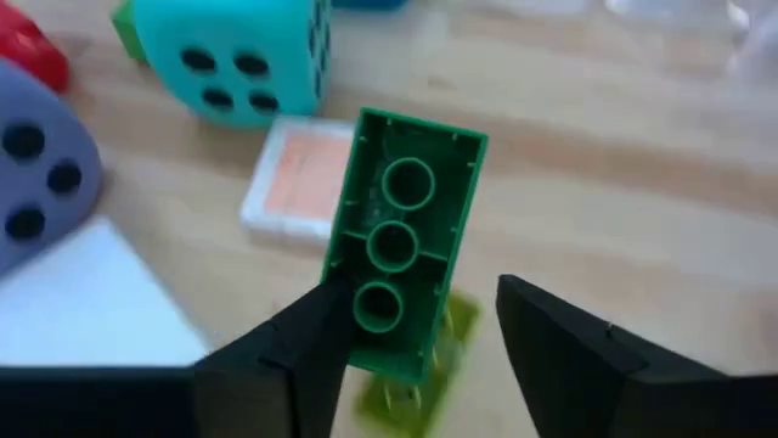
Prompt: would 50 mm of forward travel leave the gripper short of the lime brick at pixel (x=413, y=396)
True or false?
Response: false

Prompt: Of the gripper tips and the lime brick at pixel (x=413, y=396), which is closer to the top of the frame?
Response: the gripper tips

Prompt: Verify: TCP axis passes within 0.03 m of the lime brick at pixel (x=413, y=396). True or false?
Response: false

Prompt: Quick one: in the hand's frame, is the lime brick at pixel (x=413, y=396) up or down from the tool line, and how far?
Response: 61 mm down

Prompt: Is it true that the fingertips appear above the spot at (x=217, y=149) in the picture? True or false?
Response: false

